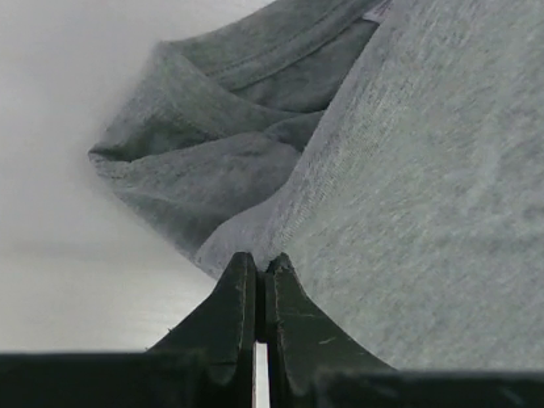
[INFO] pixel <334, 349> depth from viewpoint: 8.0 centimetres.
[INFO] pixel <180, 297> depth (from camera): 23.4 centimetres.
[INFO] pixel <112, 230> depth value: 22.0 centimetres.
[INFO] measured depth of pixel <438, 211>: 24.4 centimetres.
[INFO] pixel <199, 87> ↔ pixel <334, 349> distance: 15.4 centimetres.
